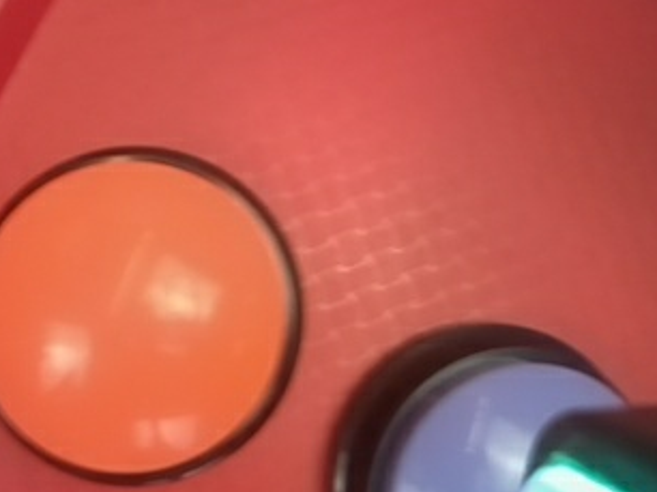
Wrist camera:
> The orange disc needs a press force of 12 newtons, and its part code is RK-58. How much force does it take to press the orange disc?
The orange disc needs a press force of 12 newtons.
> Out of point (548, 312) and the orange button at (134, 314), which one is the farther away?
Point (548, 312) is the farther one.
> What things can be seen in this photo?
There is a round orange disc with a dark rim, a round lavender-blue disc with a dark rim, a red surface under them, and a dark object with a glowing green patch in the lower right corner.
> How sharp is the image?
Blurry and soft overall.
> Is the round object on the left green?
No, the round object on the left is orange.
